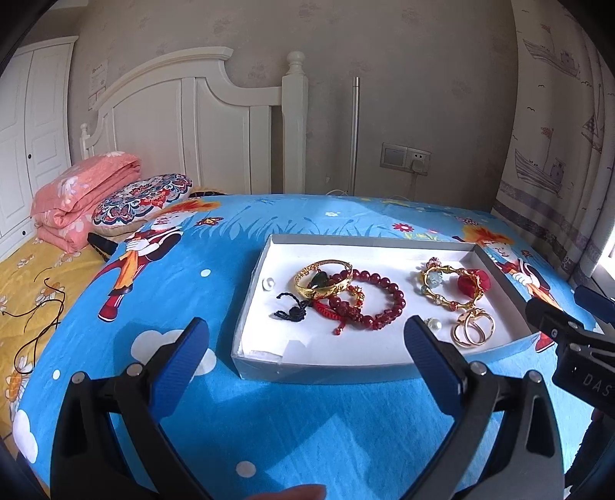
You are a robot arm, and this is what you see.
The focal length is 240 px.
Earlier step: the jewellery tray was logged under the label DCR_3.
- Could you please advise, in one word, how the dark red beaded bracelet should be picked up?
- Gently
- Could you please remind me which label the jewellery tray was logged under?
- DCR_3
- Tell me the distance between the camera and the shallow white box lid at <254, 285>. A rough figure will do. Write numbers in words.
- Twenty-one centimetres
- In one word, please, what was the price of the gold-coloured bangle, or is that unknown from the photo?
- Unknown
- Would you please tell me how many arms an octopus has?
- Eight arms
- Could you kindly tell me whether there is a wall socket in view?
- Yes, there is a socket on the wall behind the bed.
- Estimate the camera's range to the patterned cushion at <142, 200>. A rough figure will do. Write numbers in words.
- Fifty-four centimetres
